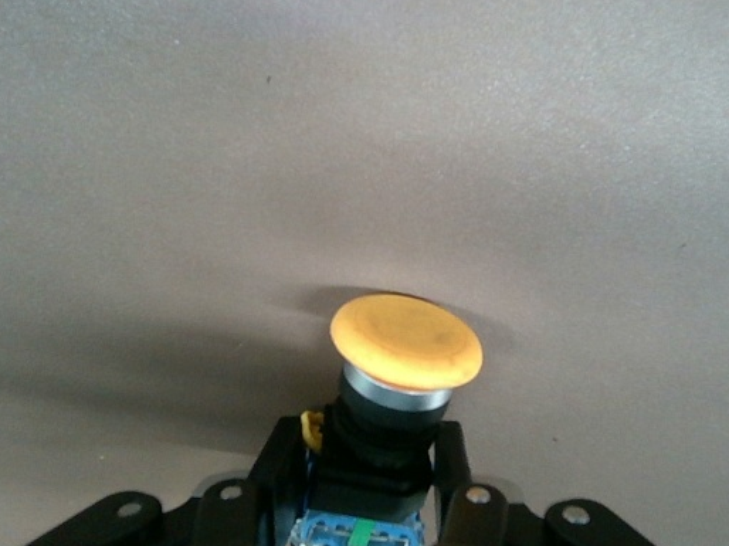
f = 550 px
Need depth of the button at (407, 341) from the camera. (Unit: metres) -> 0.134m
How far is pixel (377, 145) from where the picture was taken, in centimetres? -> 14.1cm
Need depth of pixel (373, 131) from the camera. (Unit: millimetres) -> 140mm
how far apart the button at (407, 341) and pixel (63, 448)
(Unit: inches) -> 4.4in
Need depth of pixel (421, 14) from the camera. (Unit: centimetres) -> 13.1cm
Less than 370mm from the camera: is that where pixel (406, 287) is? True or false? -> true
